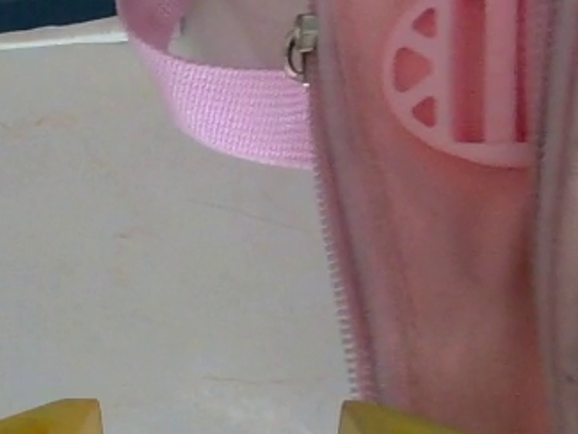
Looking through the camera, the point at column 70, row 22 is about 163 mm away.
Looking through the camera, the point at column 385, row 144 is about 123 mm away.
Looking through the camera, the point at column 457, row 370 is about 121 mm away.
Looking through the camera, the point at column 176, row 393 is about 197 mm away.
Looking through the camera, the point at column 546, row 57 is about 107 mm away.
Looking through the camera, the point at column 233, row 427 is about 192 mm away.
